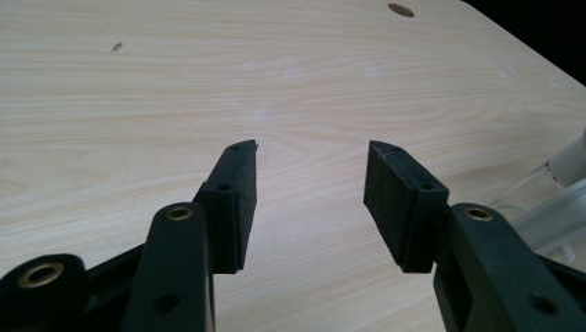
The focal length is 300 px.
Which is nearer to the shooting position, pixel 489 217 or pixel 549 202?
pixel 489 217

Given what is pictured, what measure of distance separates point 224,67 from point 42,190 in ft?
0.58

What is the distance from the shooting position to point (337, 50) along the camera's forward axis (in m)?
0.36

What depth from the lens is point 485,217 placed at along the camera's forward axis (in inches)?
2.79

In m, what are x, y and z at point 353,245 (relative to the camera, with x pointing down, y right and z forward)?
(0.053, 0.041, 0.198)

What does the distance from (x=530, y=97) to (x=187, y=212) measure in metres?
0.51

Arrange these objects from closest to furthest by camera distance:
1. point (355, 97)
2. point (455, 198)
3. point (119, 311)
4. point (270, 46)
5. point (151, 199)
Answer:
point (119, 311)
point (151, 199)
point (455, 198)
point (355, 97)
point (270, 46)

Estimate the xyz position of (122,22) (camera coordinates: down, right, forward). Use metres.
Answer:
(-0.138, -0.164, 0.288)

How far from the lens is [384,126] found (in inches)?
11.35

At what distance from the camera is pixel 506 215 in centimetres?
20.8

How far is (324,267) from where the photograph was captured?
18.3cm

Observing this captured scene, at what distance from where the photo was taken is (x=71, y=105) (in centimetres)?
21.0

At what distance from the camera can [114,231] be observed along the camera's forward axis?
0.16 m

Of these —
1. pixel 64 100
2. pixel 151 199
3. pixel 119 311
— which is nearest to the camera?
pixel 119 311

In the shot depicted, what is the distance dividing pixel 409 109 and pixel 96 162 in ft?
0.94

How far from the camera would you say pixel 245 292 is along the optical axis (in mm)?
162

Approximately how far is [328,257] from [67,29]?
0.959 ft

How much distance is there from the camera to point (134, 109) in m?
0.22

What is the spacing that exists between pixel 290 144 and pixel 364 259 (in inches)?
4.05

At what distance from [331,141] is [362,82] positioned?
0.11m

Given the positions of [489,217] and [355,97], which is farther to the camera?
[355,97]

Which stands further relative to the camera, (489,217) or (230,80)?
(230,80)

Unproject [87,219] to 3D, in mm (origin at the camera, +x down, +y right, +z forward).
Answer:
(30, -113, 165)
